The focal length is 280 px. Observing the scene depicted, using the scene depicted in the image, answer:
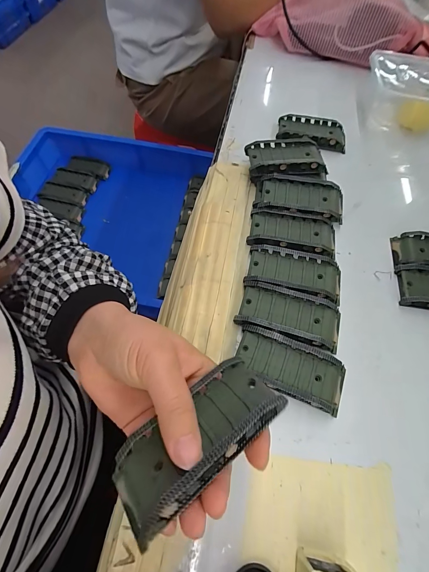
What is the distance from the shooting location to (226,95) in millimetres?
686

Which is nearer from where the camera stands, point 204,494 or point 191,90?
point 204,494

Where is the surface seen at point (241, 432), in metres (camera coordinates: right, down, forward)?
(0.014, 0.075, 0.145)

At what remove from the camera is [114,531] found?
0.199 m

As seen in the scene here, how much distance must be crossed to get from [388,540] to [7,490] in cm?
26.1

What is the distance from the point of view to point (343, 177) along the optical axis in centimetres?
41.1

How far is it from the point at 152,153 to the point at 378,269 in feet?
1.746

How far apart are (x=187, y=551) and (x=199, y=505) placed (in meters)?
0.091

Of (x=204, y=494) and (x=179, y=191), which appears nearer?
(x=204, y=494)

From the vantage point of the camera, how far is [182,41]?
64.0 cm

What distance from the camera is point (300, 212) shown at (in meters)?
0.309

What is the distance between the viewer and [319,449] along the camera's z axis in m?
0.224

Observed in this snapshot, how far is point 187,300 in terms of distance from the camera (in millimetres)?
273

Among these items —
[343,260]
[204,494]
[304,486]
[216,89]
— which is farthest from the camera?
[216,89]

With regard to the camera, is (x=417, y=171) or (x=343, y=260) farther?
(x=417, y=171)

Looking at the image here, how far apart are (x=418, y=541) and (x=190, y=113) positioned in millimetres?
875

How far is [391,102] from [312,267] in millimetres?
296

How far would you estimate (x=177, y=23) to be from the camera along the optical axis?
0.636 m

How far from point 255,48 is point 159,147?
26.2 centimetres

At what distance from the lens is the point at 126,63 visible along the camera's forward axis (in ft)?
2.268

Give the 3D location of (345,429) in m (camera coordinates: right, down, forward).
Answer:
(0.109, 0.119, 0.231)

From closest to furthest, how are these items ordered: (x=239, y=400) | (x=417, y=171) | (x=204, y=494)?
(x=204, y=494) → (x=239, y=400) → (x=417, y=171)

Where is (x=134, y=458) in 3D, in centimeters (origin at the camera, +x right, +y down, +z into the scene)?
(-4.2, 9.2, 15.5)
